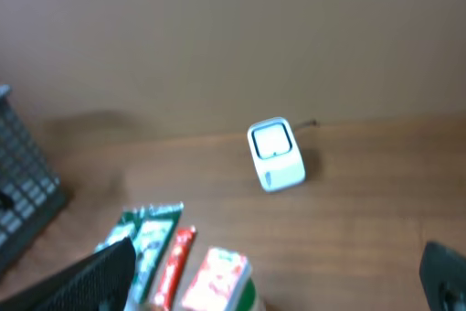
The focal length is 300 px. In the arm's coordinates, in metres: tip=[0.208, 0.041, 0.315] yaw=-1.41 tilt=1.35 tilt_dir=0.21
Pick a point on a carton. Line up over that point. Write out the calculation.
Carton: pixel (217, 279)
Going straight down, the gripper lands: below the picture
Gap right in the picture ≈ -0.119 m
Gap up in the picture ≈ 0.121 m
Picture right, in the arm's axes = (cos(yaw), sin(yaw)) = (cos(-1.41), sin(-1.41)) = (0.160, -0.987)
Picture up, in the arm's axes = (-sin(yaw), cos(yaw)) = (0.987, 0.160)
Move = gap right × picture right + gap up × picture up = -0.119 × (0.160, -0.987) + 0.121 × (0.987, 0.160) = (0.100, 0.137) m
Target = tip + move = (0.208, 0.041) + (0.100, 0.137) = (0.308, 0.178) m
Distance to move = √(0.100² + 0.137²) = 0.170 m
Lined up before the move (within 0.02 m)? 0.170 ≥ 0.02, so no
